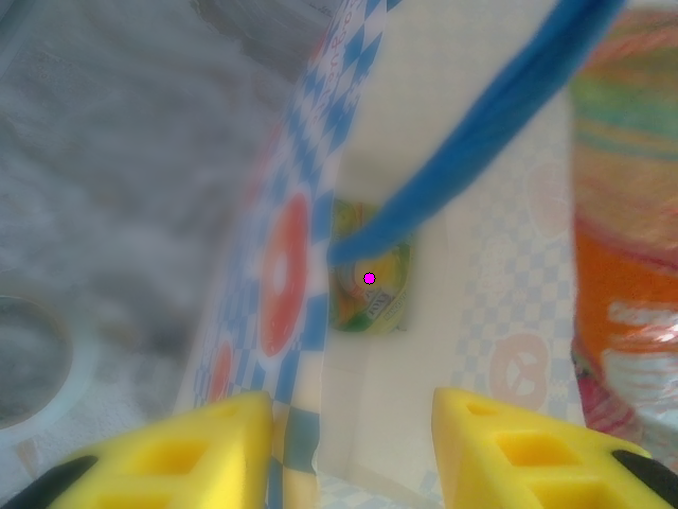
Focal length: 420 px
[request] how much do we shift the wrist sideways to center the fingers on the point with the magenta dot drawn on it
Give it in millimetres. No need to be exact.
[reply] right 18 mm
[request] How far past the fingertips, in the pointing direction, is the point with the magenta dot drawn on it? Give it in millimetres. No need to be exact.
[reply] 256 mm
